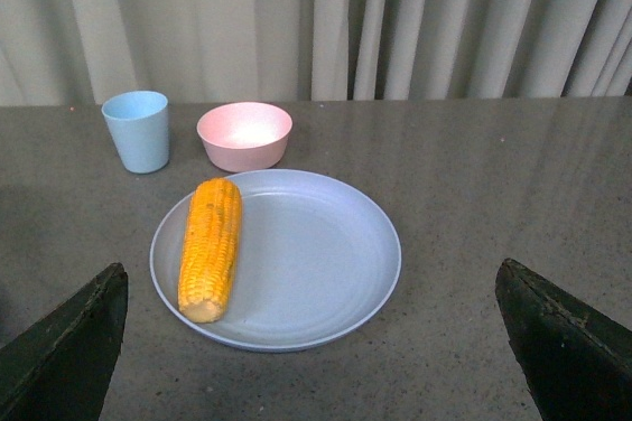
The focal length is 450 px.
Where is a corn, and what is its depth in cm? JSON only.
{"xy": [210, 251], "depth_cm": 36.9}
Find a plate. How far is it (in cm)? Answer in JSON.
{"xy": [319, 249], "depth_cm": 43.0}
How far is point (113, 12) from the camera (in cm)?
63.6
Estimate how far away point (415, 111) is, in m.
0.690
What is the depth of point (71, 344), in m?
0.075
